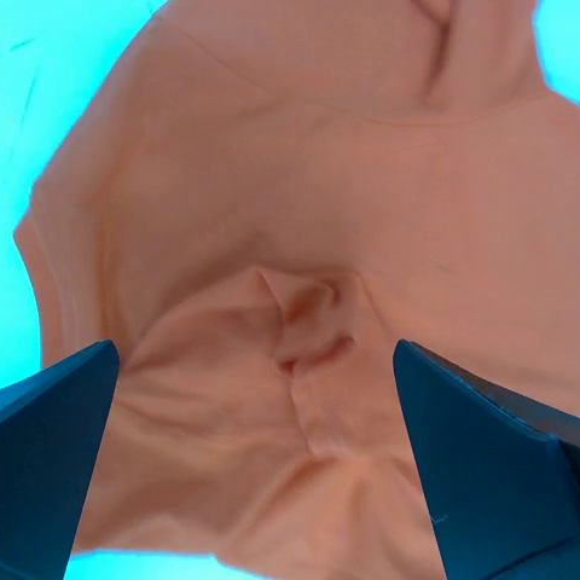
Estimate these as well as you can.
The orange cloth @ 295,186 lies roughly 5.2 in from the fingertips.
